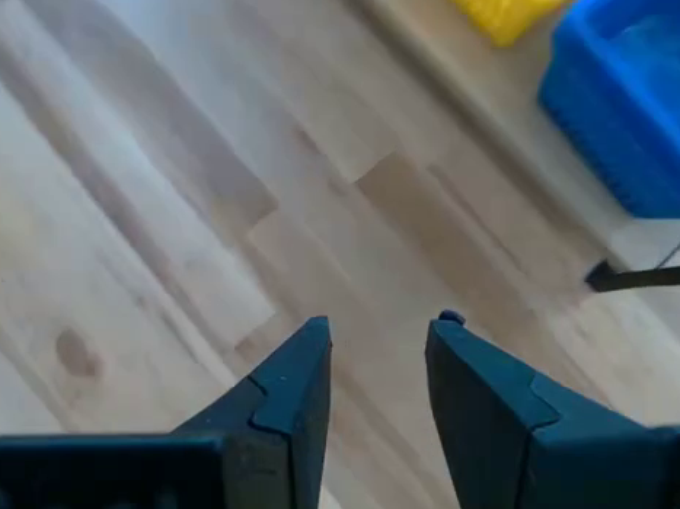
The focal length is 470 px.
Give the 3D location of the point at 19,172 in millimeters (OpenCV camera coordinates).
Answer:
(-203, -52, 294)

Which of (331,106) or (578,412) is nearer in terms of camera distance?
(578,412)

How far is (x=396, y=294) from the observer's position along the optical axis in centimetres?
29.3

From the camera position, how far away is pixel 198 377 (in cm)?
28.0

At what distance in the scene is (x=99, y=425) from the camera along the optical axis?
0.895ft

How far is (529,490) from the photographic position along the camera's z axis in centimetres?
6.1

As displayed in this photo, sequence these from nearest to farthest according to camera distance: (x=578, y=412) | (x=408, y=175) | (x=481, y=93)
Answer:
(x=578, y=412), (x=481, y=93), (x=408, y=175)

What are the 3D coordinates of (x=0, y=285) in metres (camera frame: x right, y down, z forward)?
(-0.207, 0.019, 0.283)

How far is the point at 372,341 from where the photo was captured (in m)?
0.288

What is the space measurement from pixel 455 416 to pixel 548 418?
26 mm

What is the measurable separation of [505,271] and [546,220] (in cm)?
4.4

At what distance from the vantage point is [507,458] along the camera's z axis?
2.63 inches

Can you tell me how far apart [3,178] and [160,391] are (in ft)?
0.554

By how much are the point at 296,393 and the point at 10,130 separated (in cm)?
32.5

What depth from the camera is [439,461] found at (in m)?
0.279

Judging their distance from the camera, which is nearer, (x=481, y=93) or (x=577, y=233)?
(x=481, y=93)

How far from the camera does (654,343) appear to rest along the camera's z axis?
0.975 feet
